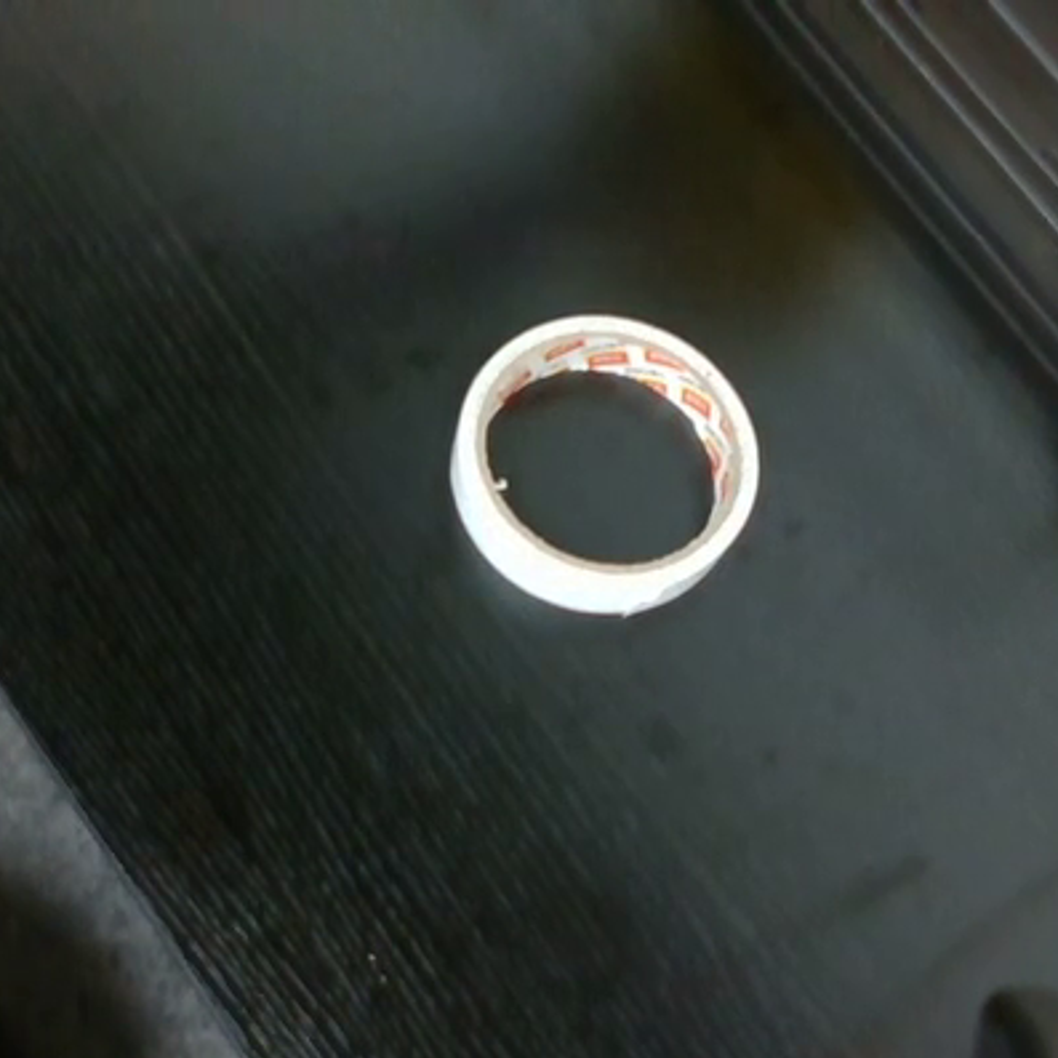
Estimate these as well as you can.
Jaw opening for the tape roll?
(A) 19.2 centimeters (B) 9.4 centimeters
B
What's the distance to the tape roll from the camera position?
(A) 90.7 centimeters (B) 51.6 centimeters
B
